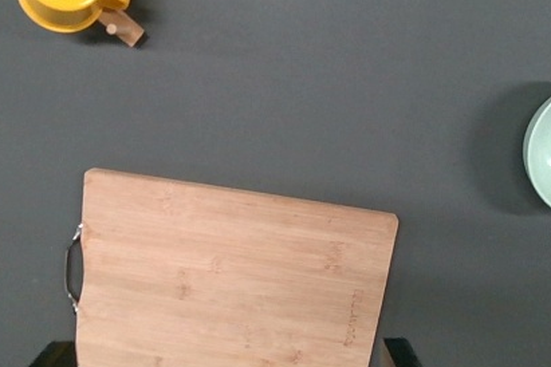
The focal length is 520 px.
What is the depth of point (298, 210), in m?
0.538
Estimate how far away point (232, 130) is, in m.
0.536
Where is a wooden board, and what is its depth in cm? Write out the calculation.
Location: (220, 291)
Opposite edges: (85, 268), (379, 315)
Size in the image = √((379 - 85)² + (315 - 268)²) = 298 px
Real size ≈ 32.4 cm
Distance = focal length × real size / size in the image = 520 × 32.4 / 298 = 56.5 cm
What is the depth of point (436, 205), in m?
0.537
